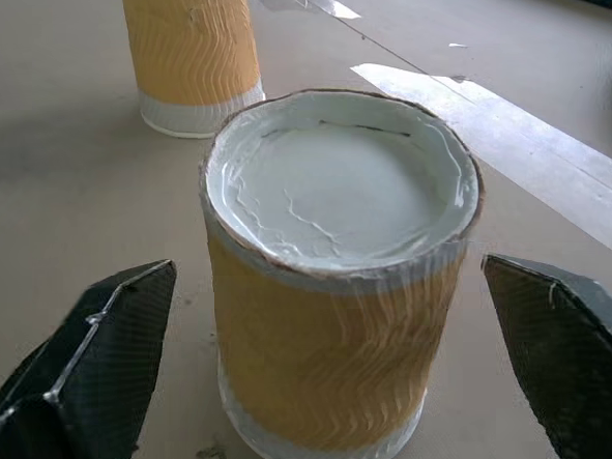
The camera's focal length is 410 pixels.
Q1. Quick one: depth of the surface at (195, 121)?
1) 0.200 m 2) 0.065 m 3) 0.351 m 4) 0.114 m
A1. 1

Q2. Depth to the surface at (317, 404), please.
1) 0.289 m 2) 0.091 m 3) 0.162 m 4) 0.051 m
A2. 2

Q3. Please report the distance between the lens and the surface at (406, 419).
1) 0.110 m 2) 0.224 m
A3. 1

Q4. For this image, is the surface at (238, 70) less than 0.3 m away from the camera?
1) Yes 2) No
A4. 1

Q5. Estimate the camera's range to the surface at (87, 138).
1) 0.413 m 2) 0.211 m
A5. 2

